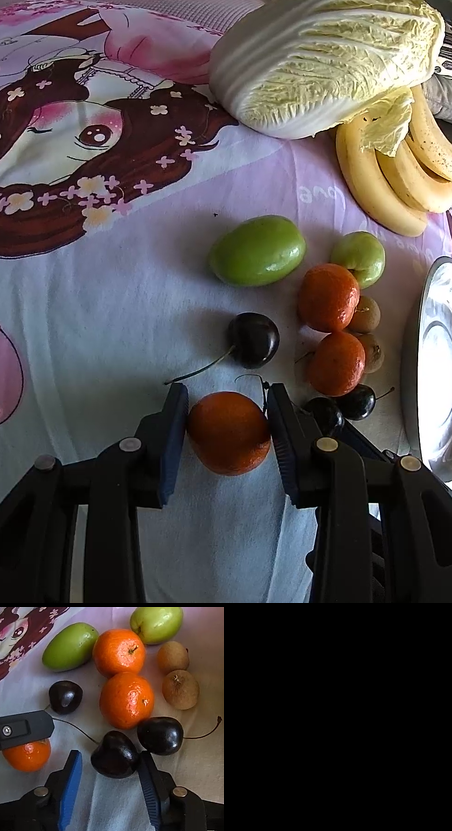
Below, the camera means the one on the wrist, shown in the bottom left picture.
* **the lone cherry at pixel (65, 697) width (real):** 2.6 centimeters
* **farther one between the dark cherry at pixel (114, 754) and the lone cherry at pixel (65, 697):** the lone cherry
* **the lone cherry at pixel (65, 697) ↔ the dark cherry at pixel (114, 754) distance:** 6.0 centimeters
